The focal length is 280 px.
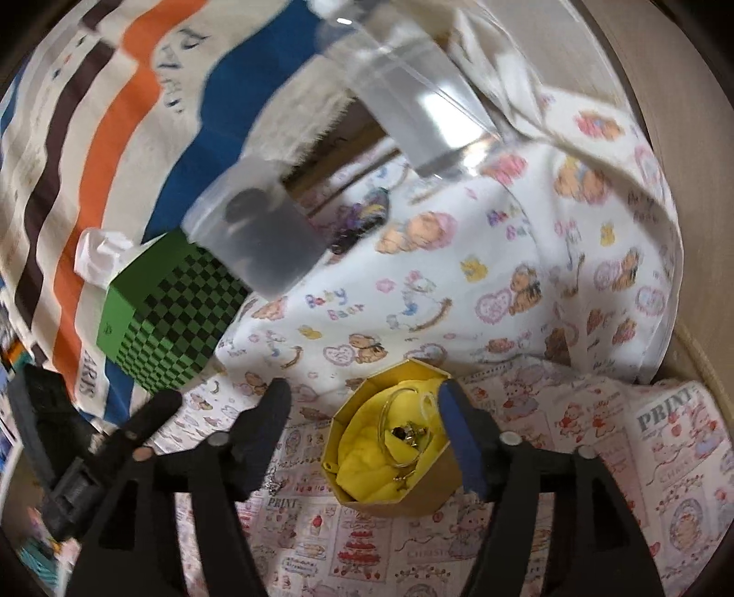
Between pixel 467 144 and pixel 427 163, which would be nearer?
pixel 467 144

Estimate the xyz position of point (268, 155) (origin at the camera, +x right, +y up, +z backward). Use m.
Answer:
(-0.085, 0.136, -0.211)

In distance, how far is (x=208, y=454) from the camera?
65 millimetres

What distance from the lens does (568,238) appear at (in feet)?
0.431

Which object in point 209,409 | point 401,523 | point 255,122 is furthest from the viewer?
point 209,409

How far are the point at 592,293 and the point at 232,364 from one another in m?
0.321

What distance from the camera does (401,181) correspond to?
225 millimetres

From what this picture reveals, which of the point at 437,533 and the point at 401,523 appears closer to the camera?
the point at 437,533

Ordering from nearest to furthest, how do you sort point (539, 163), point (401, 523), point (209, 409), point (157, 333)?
point (539, 163) → point (401, 523) → point (157, 333) → point (209, 409)

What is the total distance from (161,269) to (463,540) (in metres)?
0.347

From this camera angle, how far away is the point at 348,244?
0.617 ft

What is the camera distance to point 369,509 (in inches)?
5.92

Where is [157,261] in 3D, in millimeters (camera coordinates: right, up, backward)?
(-219, 51, -235)

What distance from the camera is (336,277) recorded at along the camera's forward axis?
0.182 metres

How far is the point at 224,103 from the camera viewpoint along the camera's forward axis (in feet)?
0.558

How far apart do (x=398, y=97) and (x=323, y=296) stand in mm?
150

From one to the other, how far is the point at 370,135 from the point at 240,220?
15.4cm

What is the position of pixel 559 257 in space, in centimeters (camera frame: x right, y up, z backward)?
(11.0, 2.9, -13.0)

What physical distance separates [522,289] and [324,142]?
0.280 meters

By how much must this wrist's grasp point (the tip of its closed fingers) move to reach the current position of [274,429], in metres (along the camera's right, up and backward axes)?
(-0.033, -0.005, 0.040)

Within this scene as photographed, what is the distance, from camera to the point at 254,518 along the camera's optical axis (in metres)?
0.234

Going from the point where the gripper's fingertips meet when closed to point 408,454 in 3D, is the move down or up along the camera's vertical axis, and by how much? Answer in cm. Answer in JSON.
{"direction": "down", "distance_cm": 6.8}

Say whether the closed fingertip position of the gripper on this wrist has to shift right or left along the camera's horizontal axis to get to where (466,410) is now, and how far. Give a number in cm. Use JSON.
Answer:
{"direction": "right", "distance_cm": 3.4}

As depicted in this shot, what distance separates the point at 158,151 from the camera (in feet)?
0.683

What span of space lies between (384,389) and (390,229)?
14.4cm

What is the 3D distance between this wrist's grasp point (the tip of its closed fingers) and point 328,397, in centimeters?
15.3

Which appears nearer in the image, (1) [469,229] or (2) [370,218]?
(1) [469,229]
